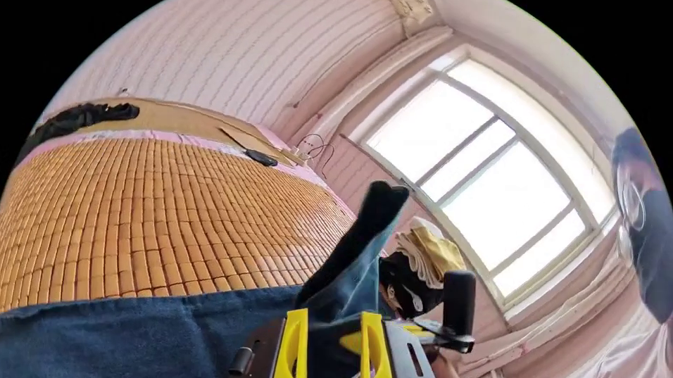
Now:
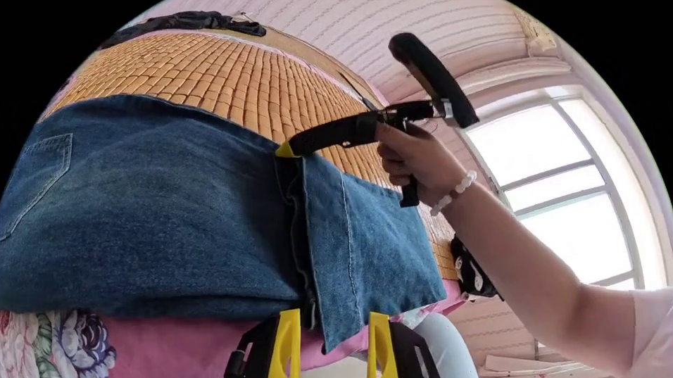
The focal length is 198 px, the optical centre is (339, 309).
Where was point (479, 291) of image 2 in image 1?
[421, 311]
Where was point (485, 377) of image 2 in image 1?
[466, 372]
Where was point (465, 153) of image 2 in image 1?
[370, 165]
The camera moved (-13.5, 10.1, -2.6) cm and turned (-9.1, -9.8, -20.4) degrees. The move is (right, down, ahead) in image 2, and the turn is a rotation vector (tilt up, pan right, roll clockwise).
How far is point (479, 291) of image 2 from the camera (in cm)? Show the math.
Same point in image 1: (421, 311)
Lens distortion: too large to triangulate
Depth by eye ≈ 65.3 cm
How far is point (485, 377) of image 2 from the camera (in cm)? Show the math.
Same point in image 1: (466, 372)
Lens distortion: too large to triangulate
Depth by eye ≈ 125.0 cm
